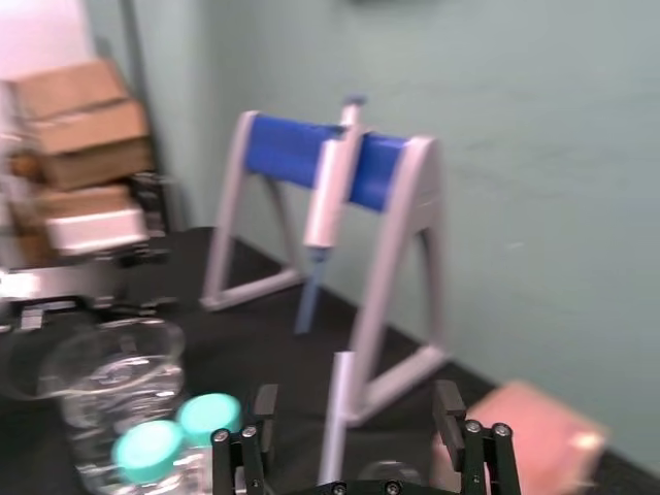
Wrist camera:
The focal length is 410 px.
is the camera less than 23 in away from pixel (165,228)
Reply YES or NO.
NO

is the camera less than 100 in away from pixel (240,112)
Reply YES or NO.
YES

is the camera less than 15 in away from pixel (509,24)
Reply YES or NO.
NO

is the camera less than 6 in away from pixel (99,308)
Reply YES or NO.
NO

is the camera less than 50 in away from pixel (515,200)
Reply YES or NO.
YES

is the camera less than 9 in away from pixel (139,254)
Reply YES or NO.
NO

